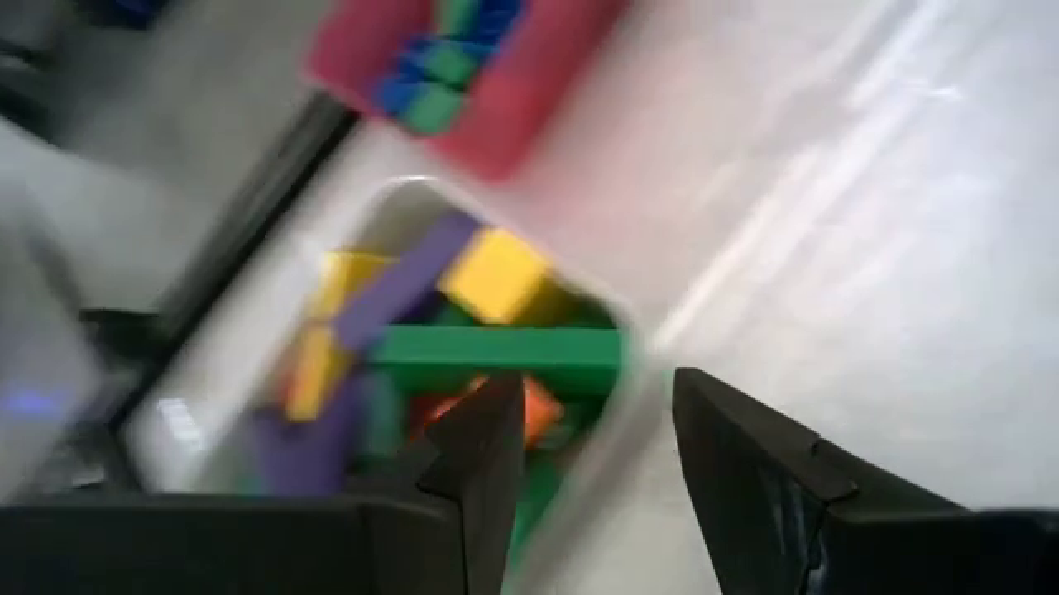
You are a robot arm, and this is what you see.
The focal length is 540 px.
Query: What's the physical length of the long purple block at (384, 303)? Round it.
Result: Looks like 3 in.
